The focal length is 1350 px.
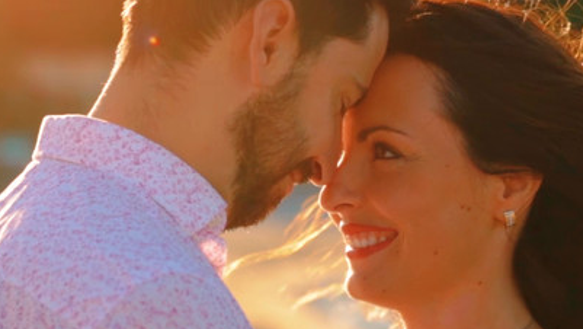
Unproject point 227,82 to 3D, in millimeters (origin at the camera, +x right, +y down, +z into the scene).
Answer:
(-88, -113, 1860)

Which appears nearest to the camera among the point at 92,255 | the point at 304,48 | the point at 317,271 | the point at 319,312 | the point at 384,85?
the point at 92,255

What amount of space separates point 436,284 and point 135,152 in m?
1.18

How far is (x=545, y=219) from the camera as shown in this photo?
9.78 ft

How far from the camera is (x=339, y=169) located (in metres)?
2.83

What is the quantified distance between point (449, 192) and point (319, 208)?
57 centimetres

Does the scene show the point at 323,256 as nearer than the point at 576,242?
No

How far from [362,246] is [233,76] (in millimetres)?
1037

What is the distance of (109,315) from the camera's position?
152cm

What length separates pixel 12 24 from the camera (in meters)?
56.7

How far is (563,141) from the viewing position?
288 centimetres

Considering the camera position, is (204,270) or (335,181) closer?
(204,270)

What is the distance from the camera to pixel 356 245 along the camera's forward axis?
2.84 metres

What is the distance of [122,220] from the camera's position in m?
1.64

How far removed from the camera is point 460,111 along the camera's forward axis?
2791mm

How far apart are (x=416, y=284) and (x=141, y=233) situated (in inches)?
50.0

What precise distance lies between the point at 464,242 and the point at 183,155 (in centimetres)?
113

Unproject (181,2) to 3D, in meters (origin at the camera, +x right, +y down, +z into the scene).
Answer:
(-0.15, -0.22, 1.85)

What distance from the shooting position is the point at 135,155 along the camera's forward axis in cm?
176

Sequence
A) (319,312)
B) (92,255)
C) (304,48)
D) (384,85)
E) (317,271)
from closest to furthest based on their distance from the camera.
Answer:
(92,255), (304,48), (384,85), (317,271), (319,312)

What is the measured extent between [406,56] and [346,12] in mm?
856

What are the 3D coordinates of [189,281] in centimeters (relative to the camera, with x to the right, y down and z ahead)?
(-12, 13, 154)

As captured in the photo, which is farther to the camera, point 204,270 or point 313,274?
point 313,274
